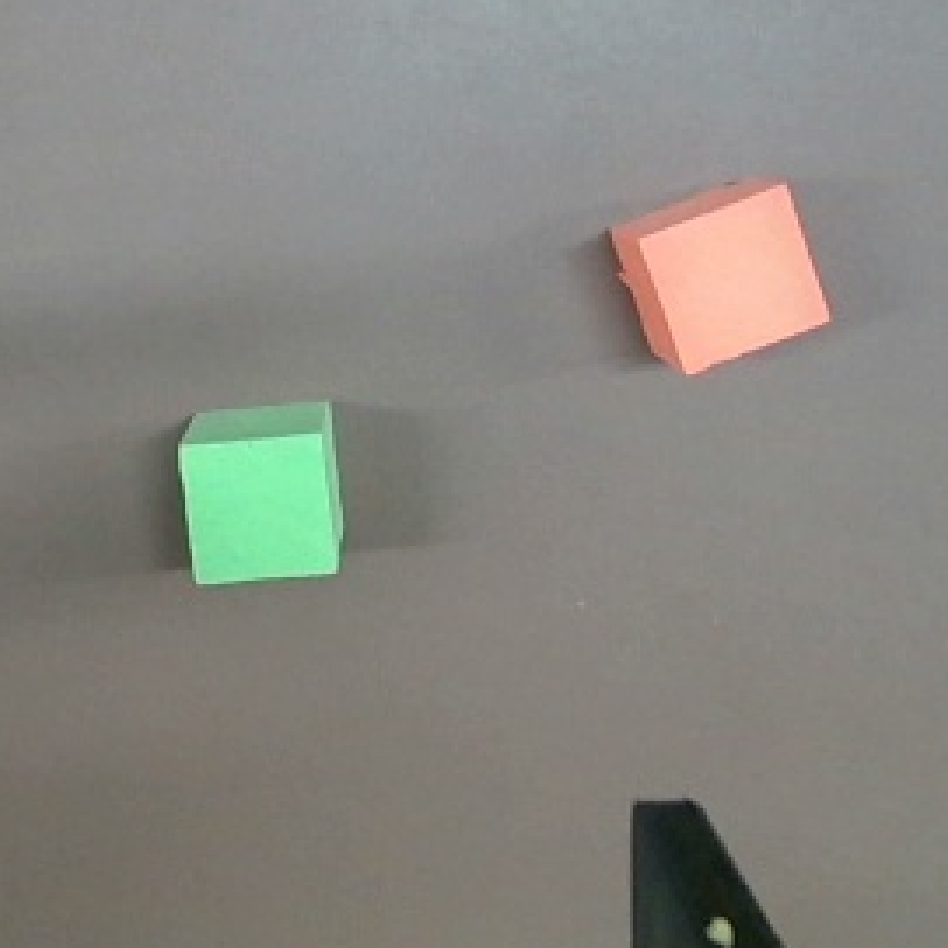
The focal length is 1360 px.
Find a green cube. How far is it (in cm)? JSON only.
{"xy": [260, 474], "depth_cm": 54.9}
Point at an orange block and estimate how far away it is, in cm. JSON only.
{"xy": [718, 271], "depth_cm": 53.0}
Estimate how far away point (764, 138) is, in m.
0.58
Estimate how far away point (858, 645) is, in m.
0.62
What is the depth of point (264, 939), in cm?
64.6
